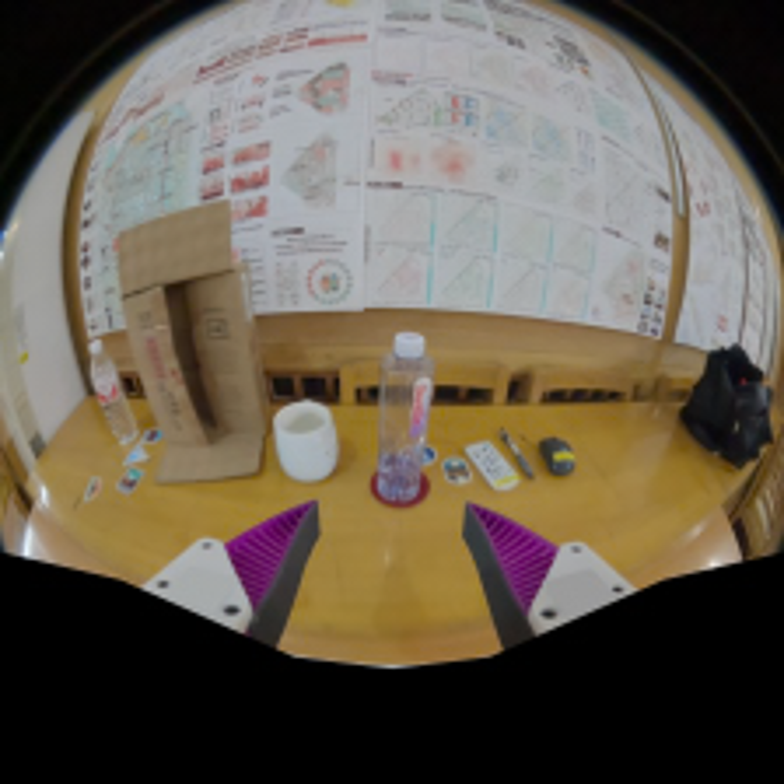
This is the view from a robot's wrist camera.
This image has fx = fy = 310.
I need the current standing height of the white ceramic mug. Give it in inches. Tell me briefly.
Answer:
Its top is 4.0 in up.
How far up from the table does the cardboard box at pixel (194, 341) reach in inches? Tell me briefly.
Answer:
Its top is 15.2 in up.
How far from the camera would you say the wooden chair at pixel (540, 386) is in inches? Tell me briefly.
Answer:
The wooden chair at pixel (540, 386) sits about 25.5 in away.
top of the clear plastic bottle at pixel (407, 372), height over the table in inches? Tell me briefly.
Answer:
Its top is 9.1 in up.
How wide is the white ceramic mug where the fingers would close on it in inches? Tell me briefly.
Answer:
About 3.1 in across.
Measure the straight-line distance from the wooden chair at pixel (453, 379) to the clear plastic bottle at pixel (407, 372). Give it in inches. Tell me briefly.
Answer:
It comes to 13.8 in.
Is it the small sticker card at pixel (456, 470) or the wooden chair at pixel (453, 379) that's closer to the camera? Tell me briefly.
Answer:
The closer one is the small sticker card.
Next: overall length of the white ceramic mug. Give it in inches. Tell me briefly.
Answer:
Approximately 4.6 in.
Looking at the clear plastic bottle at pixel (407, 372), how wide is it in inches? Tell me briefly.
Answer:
Around 2.2 in across.
